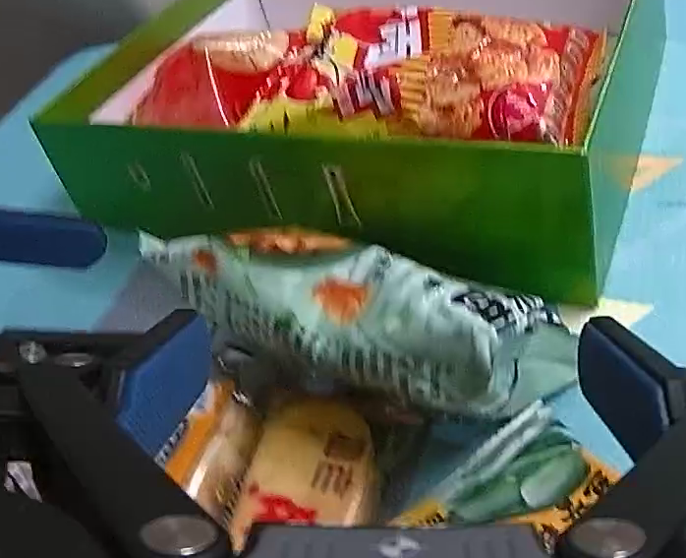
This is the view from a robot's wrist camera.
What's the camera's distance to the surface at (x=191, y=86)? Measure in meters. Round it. 0.33 meters
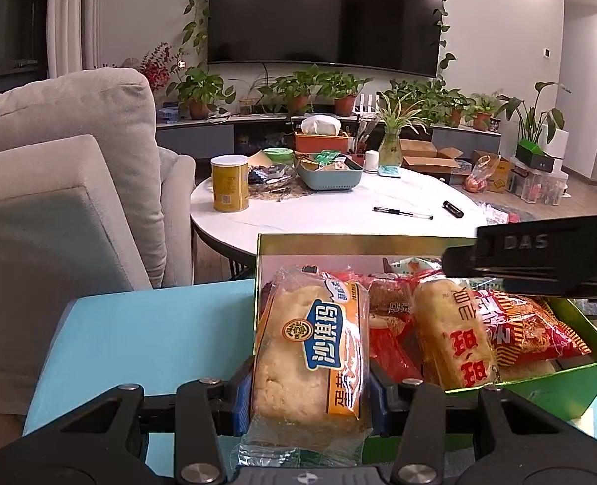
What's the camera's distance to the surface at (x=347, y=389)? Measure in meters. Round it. 0.12 meters
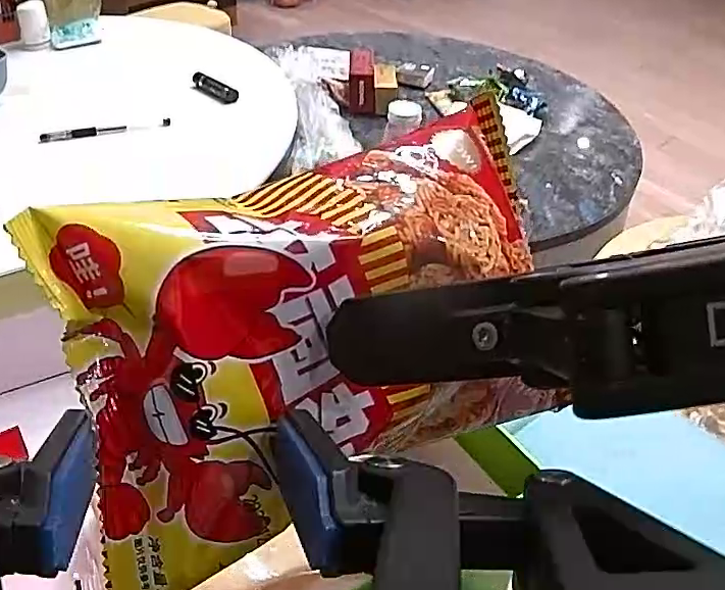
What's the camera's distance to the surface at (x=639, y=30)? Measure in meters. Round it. 2.67 meters
